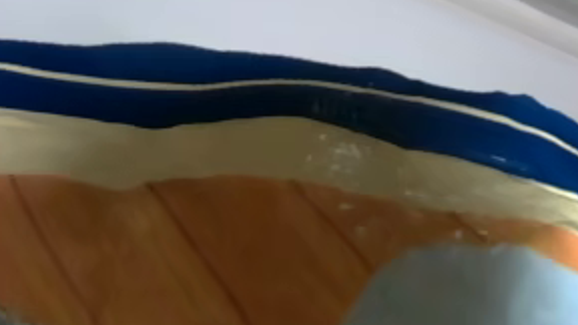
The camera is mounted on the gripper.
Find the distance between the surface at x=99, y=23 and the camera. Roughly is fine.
Around 50 centimetres.
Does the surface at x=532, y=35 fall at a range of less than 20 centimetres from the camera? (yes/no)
No.
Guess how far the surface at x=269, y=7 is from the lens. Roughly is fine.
Around 46 centimetres.
